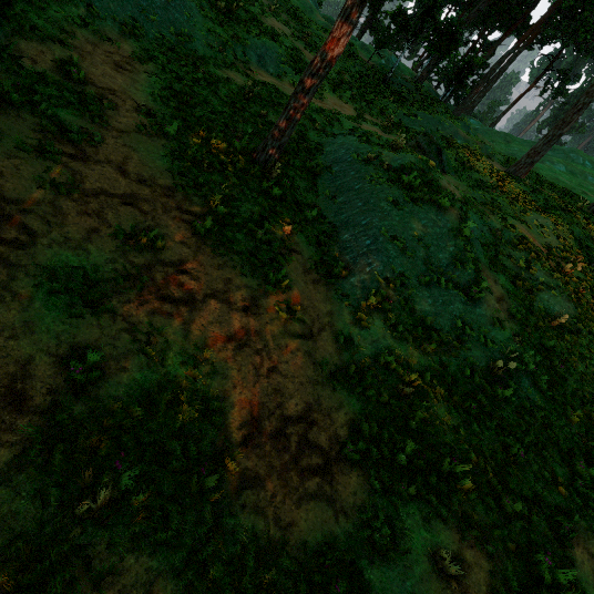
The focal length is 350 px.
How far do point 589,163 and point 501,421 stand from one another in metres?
46.7

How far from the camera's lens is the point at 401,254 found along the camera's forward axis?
37.1ft

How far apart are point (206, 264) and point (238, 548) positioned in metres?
5.63

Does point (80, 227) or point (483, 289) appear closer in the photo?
point (80, 227)

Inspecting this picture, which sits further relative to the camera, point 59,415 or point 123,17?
point 123,17

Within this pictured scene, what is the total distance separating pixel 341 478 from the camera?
6724mm

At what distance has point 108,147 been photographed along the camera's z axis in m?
8.71

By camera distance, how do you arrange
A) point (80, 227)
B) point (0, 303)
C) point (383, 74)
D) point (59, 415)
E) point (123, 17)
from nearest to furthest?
1. point (59, 415)
2. point (0, 303)
3. point (80, 227)
4. point (123, 17)
5. point (383, 74)

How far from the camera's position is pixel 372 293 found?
1010 cm

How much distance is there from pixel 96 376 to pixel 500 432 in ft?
29.6

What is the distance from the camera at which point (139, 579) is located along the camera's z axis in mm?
4126

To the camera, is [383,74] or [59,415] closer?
[59,415]

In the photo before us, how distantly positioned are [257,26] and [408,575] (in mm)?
23577

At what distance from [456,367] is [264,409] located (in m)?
5.77

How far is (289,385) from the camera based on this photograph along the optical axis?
7.42m

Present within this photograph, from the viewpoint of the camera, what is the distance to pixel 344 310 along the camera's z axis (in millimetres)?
9870

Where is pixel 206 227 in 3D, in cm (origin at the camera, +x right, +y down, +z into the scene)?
(-228, -172, 875)

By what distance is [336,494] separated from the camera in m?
6.45

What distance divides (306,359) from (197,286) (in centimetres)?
296

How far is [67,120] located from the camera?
8386mm

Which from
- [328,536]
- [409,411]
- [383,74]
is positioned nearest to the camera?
[328,536]

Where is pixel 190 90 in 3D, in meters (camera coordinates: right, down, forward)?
(-3.85, -7.38, 12.54)

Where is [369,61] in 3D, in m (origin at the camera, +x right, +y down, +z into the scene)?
(6.52, -21.45, 32.94)
